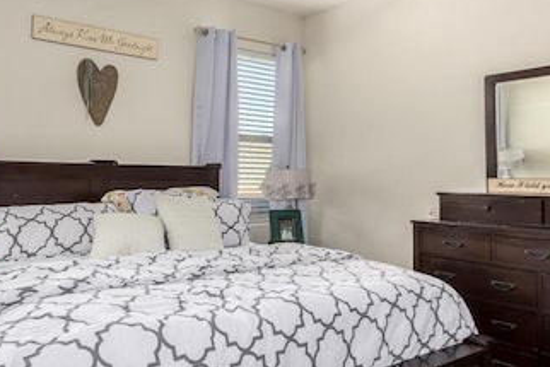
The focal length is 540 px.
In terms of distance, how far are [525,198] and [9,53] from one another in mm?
3025

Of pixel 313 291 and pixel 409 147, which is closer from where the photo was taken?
pixel 313 291

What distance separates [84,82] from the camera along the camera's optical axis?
3.33 m

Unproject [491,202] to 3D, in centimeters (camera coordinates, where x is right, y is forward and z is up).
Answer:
(119, 312, -10)

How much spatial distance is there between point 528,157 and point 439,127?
637mm

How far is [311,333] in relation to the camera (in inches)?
73.1

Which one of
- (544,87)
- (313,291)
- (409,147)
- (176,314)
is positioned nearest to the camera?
(176,314)

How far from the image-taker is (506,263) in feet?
9.77

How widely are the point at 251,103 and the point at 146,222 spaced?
1.86 meters

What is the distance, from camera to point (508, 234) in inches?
117

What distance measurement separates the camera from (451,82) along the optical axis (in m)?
3.68

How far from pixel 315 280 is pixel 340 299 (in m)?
0.20

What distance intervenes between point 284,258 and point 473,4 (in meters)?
2.18

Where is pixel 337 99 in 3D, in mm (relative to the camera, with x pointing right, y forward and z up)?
(491, 4400, 685)

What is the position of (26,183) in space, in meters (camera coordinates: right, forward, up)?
(-1.45, 3.00, 0.00)

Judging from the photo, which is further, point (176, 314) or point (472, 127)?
point (472, 127)

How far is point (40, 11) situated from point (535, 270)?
124 inches

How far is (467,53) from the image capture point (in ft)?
11.8

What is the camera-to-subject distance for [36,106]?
10.4ft

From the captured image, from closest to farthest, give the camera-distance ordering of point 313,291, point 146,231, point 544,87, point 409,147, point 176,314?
point 176,314, point 313,291, point 146,231, point 544,87, point 409,147

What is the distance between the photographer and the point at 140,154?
11.9ft

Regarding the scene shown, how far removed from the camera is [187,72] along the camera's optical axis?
3.89 meters

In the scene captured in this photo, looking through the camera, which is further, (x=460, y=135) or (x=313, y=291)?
(x=460, y=135)
